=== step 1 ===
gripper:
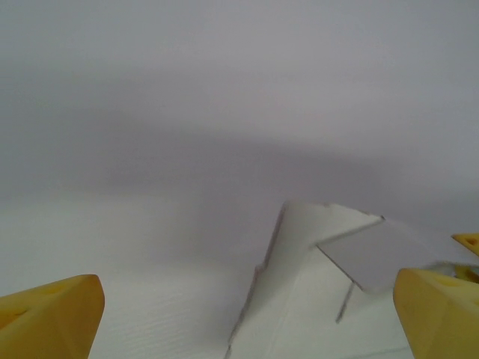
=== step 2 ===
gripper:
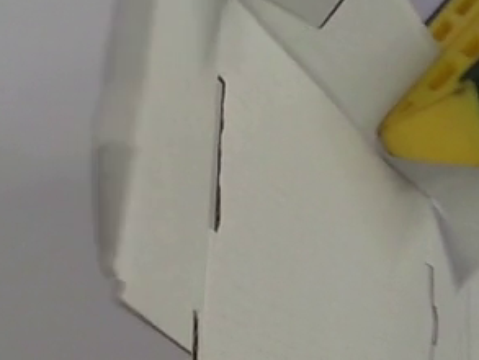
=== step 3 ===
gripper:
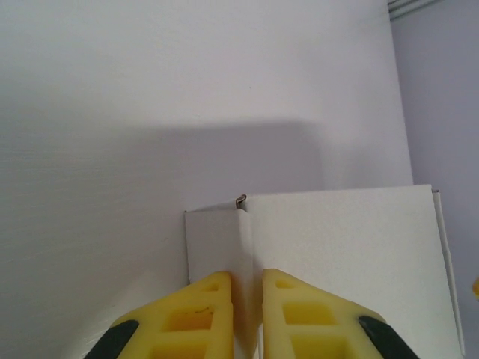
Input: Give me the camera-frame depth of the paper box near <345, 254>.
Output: I'd say 108 mm.
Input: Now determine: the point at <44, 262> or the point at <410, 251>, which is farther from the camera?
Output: My answer is the point at <410, 251>.
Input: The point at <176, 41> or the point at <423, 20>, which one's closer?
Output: The point at <176, 41>.
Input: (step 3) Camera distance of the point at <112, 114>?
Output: It's about 103 mm away.
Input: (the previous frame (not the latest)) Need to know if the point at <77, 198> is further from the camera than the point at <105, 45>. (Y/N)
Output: N.
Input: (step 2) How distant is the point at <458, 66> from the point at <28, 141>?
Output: They're about 269 mm apart.
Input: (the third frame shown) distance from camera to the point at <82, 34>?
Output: The camera is 97 mm from the point at <82, 34>.
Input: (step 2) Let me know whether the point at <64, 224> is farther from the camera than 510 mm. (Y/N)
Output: N.
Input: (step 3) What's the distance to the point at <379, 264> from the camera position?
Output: 122 mm.
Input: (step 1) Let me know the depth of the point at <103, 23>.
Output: Looks like 248 mm.
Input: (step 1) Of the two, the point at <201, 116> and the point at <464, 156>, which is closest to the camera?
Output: The point at <201, 116>, it seems.
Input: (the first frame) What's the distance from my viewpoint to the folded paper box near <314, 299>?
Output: The depth is 241 mm.
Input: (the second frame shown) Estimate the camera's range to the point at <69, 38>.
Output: The camera is 532 mm from the point at <69, 38>.
